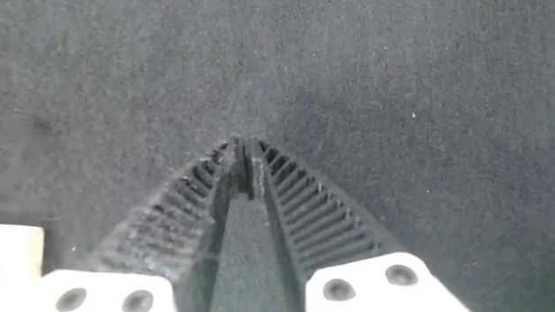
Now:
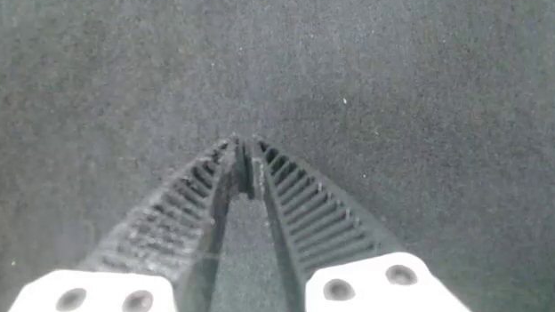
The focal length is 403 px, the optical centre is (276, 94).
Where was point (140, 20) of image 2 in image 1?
[217, 19]
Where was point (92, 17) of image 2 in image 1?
[170, 11]
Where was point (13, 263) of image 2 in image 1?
[73, 249]
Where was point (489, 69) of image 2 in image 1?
out of view
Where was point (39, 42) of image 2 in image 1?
[116, 32]
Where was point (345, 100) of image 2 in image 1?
[414, 115]
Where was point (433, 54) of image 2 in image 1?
[505, 76]
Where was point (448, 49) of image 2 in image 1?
[520, 72]
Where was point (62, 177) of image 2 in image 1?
[130, 167]
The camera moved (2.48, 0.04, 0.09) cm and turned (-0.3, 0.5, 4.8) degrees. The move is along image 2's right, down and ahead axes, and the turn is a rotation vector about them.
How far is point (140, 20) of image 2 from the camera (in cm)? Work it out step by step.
Same point in image 1: (217, 19)
Lens distortion: small
With the camera's turn undone = (217, 19) rotated by (0.3, -0.5, -4.8) degrees = (207, 22)
Shift in x = 207 - 140 = 67 px
Pixels from centre = 207 - 276 = -69 px
Depth = (focal length * move right - pixels from centre * move ahead) / shift = (403 * 2.48 - (-69) * 0.09) / 67 = (999.44 - (-6.21)) / 67 = 1005.65 / 67 = 15.0 cm
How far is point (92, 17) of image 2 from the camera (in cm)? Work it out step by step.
Same point in image 1: (170, 11)
Lens distortion: small
With the camera's turn undone = (170, 11) rotated by (0.3, -0.5, -4.8) degrees = (159, 18)
Shift in x = 159 - 92 = 67 px
Pixels from centre = 159 - 276 = -117 px
Depth = (focal length * move right - pixels from centre * move ahead) / shift = (403 * 2.48 - (-117) * 0.09) / 67 = (999.44 - (-10.53)) / 67 = 1009.97 / 67 = 15.1 cm
